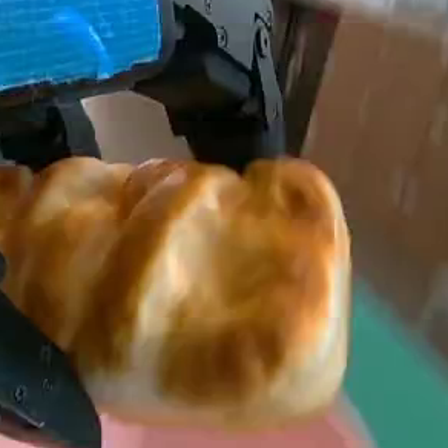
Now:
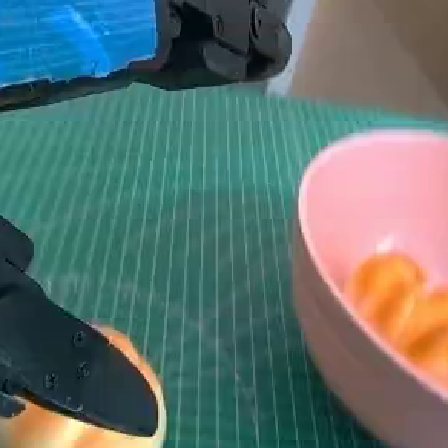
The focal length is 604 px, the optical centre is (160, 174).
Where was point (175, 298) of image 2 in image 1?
out of view
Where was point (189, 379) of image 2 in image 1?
out of view
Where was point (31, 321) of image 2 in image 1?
on the gripper
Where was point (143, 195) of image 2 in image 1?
out of view
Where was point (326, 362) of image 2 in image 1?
out of view
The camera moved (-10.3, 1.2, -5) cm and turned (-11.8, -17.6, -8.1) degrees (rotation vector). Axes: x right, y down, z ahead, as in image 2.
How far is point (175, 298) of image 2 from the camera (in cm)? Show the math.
In image 1: out of view, so can't triangulate
Depth ≈ 34.2 cm
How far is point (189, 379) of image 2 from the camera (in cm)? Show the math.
In image 1: out of view, so can't triangulate
Depth ≈ 30.2 cm
